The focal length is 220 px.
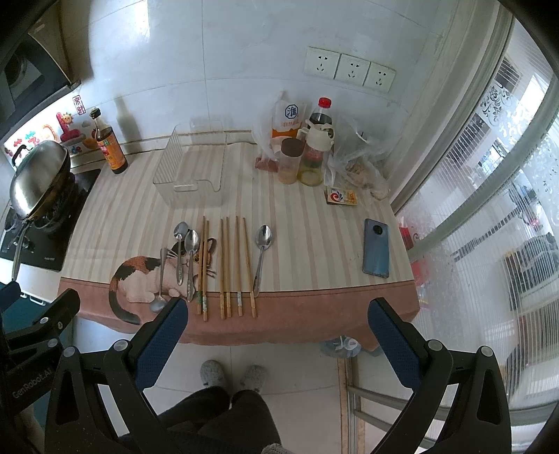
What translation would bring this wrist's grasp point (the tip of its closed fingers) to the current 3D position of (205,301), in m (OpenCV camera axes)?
(-0.134, 0.077, 0.238)

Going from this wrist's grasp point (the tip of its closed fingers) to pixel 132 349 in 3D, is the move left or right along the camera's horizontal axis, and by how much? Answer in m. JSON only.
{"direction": "left", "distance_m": 0.058}

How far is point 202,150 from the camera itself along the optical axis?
22.04 inches

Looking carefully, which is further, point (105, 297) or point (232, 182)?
point (232, 182)

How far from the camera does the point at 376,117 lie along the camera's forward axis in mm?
503

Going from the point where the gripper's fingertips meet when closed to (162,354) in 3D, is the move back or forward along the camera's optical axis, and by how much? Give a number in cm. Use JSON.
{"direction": "back", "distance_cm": 5.4}

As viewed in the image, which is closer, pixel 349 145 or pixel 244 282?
pixel 244 282

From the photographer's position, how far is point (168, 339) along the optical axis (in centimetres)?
8.2

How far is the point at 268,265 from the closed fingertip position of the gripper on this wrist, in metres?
0.29

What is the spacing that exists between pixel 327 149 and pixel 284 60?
0.25 meters

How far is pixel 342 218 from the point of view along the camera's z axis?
1.621 feet

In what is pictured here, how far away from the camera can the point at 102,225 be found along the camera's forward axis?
415 mm

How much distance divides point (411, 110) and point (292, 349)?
43.96 inches

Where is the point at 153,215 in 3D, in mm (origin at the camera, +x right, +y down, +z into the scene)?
(-293, -55, 446)

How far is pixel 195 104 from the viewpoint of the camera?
0.46 metres

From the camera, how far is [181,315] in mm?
98

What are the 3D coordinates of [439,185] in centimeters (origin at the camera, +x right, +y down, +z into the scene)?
(42.1, -14.0, 42.9)

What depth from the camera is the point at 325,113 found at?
42.2cm

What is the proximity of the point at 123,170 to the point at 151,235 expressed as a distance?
29.1 cm

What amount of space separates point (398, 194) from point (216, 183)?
0.54 metres

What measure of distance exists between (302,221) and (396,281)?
0.26m

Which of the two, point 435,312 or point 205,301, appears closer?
point 205,301

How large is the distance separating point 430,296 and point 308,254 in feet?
1.29

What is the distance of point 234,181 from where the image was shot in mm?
513

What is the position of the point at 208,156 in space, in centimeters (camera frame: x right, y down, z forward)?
(-19.4, -23.2, 54.9)
